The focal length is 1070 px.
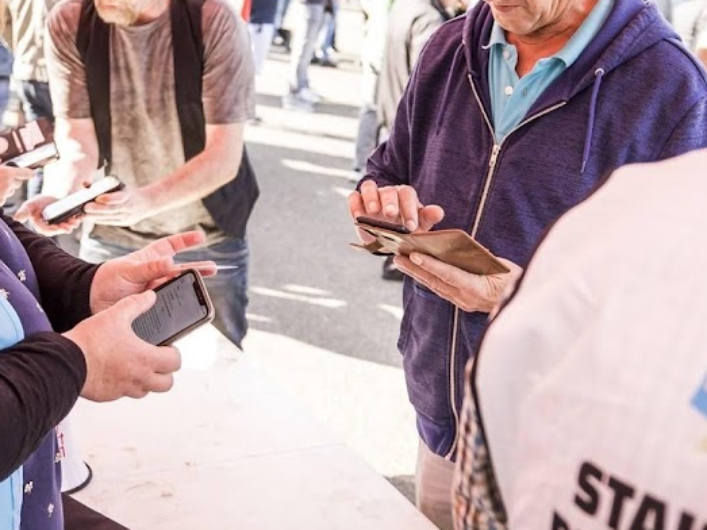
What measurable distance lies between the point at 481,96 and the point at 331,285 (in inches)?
141

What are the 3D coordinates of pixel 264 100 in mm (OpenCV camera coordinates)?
(-875, -1600, 10602)

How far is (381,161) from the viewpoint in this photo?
91.4 inches

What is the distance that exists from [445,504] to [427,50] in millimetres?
935

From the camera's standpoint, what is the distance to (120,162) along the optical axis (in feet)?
9.85

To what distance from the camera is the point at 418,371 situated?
2.16 meters

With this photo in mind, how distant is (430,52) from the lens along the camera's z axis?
224cm

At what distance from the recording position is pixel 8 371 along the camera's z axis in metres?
1.15

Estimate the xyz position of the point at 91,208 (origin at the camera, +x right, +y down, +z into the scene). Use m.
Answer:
(-0.60, -0.13, 2.44)

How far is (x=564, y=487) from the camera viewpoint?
80 centimetres

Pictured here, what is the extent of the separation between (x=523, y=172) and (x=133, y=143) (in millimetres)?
1373

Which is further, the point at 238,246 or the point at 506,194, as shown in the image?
the point at 238,246

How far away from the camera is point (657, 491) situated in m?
0.73

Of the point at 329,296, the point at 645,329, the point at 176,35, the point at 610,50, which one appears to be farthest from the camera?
the point at 329,296

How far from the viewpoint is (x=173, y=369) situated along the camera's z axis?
1395mm

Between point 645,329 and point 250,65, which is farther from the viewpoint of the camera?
point 250,65

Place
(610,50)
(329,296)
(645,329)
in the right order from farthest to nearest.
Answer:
(329,296) > (610,50) > (645,329)

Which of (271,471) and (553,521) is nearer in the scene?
(553,521)

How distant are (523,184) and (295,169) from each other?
6124mm

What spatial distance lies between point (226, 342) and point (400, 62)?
11.1 ft

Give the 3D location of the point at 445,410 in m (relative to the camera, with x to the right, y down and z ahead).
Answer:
(0.18, 0.29, 2.11)

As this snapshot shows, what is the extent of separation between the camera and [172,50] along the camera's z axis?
2834 mm

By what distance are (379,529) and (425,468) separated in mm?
379
